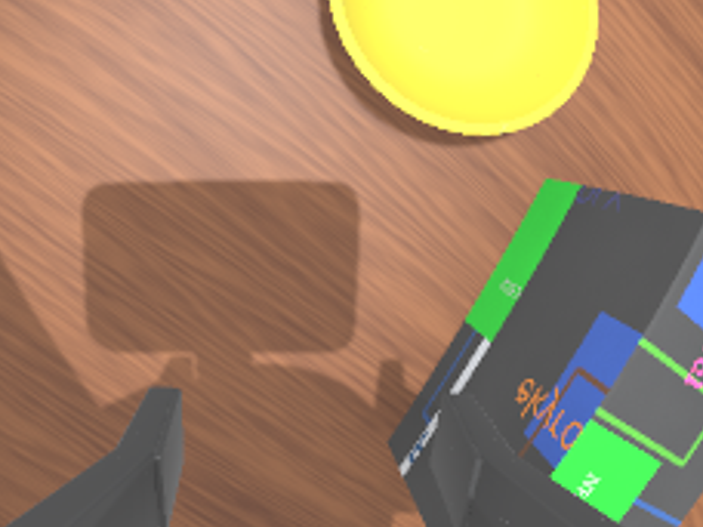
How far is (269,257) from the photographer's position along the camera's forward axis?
0.591 ft

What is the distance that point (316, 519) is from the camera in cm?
20.1

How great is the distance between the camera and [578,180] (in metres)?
0.19

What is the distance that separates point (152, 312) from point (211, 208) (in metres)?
0.04

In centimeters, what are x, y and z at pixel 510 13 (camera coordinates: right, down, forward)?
(5.0, -7.6, 17.4)

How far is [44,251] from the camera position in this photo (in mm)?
167

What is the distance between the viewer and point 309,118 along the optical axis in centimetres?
17.4

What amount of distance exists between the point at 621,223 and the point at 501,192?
0.05m

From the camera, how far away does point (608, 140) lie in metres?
0.19

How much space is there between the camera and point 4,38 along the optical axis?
0.500ft

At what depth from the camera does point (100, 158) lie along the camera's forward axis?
0.542 feet

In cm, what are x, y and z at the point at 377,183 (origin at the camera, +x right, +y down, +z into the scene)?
(0.8, -2.4, 18.2)

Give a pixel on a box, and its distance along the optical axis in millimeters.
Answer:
(605, 368), 124 millimeters
